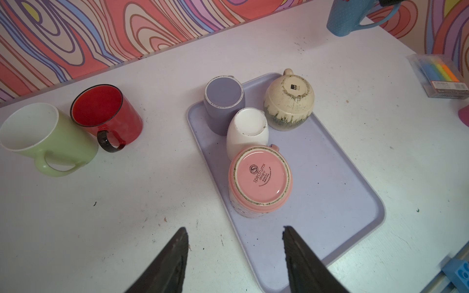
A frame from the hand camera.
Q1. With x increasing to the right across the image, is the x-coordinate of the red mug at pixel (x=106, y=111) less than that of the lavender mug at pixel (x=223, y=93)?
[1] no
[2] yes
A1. 2

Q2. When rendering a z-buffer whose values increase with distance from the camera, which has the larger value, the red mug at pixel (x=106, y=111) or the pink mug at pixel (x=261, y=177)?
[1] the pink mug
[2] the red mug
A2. 2

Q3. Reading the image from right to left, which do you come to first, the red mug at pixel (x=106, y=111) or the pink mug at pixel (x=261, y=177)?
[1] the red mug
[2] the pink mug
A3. 2

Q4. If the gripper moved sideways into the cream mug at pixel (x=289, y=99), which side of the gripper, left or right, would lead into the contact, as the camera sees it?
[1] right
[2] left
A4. 1

